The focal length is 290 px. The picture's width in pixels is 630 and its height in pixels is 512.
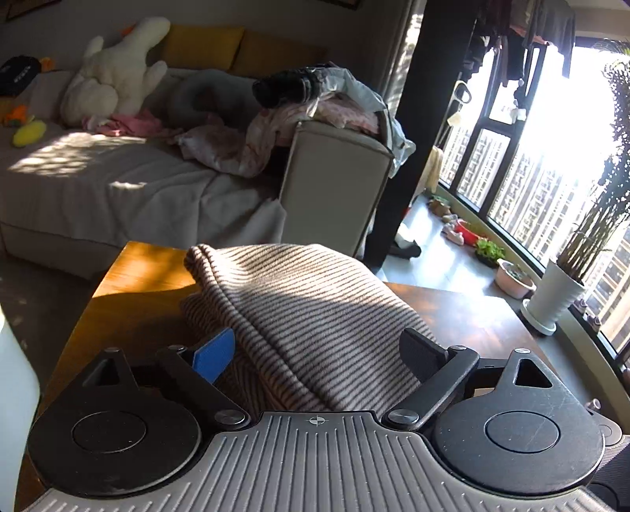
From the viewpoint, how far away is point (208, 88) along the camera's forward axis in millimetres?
964

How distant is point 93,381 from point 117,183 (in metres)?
0.735

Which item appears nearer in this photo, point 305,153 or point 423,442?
point 423,442

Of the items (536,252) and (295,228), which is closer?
(295,228)

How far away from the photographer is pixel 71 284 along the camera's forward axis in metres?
0.731

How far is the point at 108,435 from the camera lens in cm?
4.4

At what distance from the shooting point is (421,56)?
35.81 inches

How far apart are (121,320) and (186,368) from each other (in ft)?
0.605

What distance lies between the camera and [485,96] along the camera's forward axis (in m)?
2.598

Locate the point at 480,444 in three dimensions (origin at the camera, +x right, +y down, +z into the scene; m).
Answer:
(0.034, 0.038, 0.045)

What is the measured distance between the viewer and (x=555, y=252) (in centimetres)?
177.2

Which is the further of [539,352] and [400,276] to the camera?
[400,276]

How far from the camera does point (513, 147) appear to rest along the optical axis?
224.2cm

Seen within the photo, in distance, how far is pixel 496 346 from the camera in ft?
1.106

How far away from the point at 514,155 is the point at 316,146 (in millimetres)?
2616

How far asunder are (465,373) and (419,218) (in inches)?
106.25

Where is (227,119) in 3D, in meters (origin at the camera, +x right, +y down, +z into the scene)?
(-0.342, -0.549, 1.020)

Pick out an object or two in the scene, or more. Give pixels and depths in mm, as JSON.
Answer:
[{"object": "white plush toy", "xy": [114, 75], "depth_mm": 823}, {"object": "grey sofa", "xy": [118, 189], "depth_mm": 609}]
